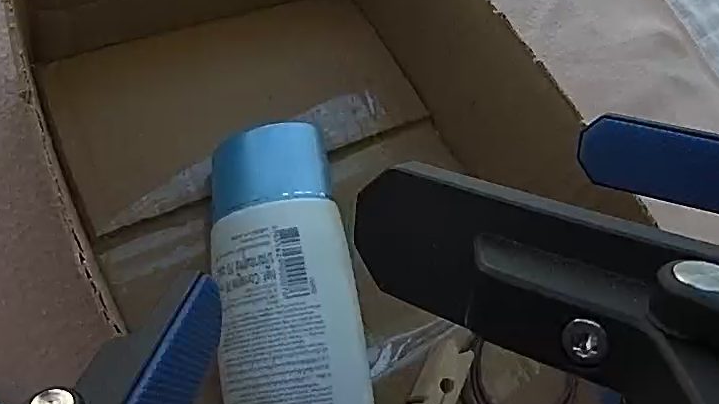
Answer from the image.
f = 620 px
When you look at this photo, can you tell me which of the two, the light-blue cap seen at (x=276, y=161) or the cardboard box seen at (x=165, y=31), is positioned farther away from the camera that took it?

The cardboard box

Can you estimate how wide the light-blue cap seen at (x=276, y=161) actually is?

~4cm

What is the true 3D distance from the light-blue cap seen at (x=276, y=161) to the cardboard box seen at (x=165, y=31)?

~9cm

